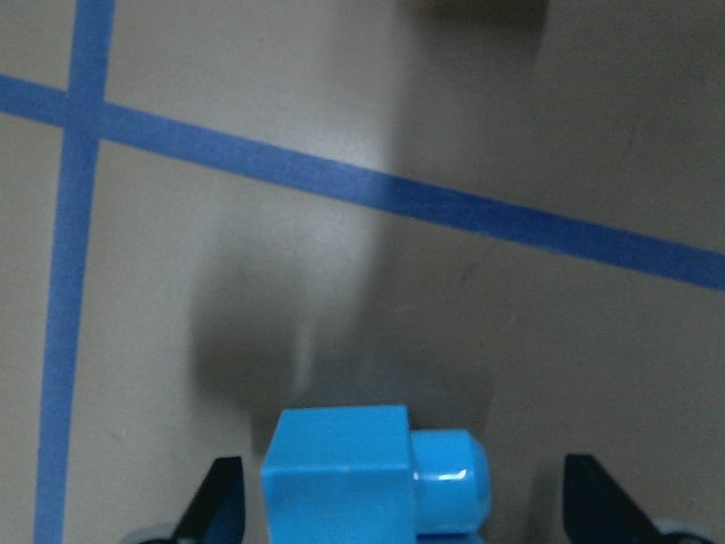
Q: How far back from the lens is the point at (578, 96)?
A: That's 13.4 cm.
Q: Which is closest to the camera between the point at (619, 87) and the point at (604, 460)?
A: The point at (619, 87) is the nearer one.
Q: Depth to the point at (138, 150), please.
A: Approximately 14.3 cm.
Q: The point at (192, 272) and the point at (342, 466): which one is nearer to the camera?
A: The point at (342, 466) sits closer.
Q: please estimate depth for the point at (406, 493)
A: About 12.6 cm.
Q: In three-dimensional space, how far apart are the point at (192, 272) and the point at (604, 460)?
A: About 13.6 cm.
